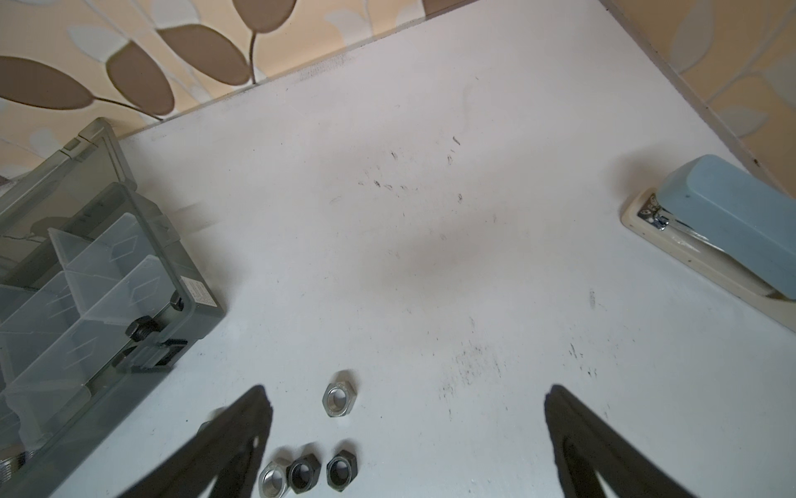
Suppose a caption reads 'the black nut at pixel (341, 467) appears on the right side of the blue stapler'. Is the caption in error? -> yes
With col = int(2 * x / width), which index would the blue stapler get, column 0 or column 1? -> column 1
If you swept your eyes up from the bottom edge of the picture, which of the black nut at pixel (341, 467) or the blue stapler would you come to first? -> the black nut
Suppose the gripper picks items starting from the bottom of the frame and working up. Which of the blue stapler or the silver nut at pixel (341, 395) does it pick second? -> the blue stapler
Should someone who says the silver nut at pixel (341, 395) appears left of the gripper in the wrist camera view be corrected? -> no
